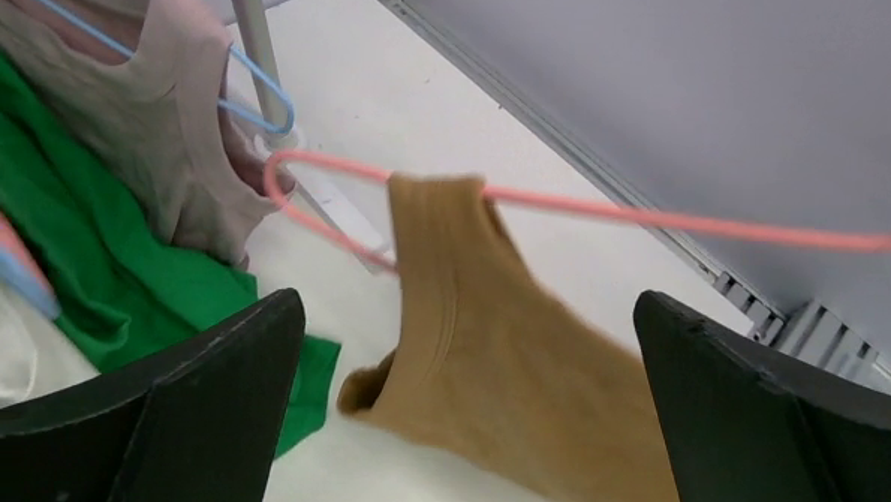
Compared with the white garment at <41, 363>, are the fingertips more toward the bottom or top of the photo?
top
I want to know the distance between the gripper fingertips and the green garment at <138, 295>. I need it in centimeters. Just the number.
41.9
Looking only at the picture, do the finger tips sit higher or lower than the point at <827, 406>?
higher
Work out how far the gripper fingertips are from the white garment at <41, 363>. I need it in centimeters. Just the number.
28.3
